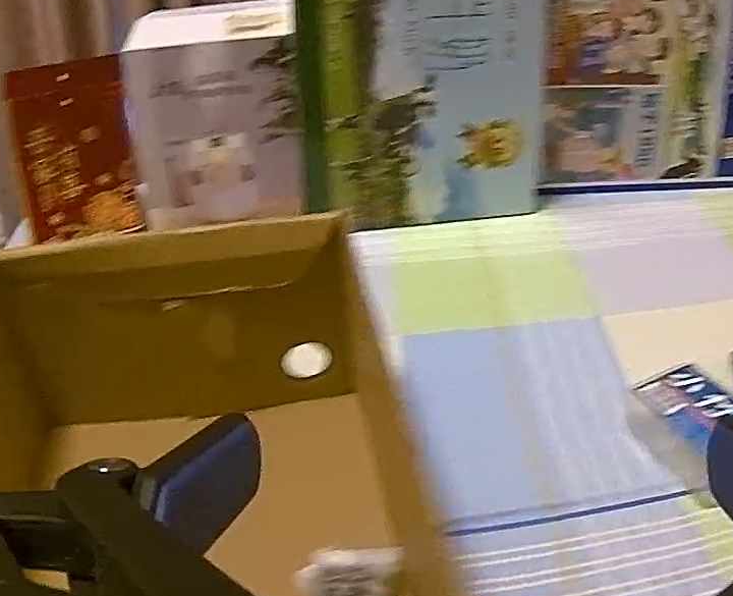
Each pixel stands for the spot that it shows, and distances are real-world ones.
As the crow flies, point (730, 98) to point (102, 84) is 0.569 metres.
Depth comparison of point (730, 98) and point (725, 357): the farther is point (730, 98).
From where the picture was taken, point (102, 84) is about 0.579 metres away.
Of point (341, 402) and point (1, 289), the one farther from the camera is point (341, 402).
The depth of point (24, 346) is 0.433 metres.
Relative to the camera, point (98, 377) sits at a depth of 0.451 metres.
A straight line from point (1, 289) to point (24, 346) would be 0.042 metres long.
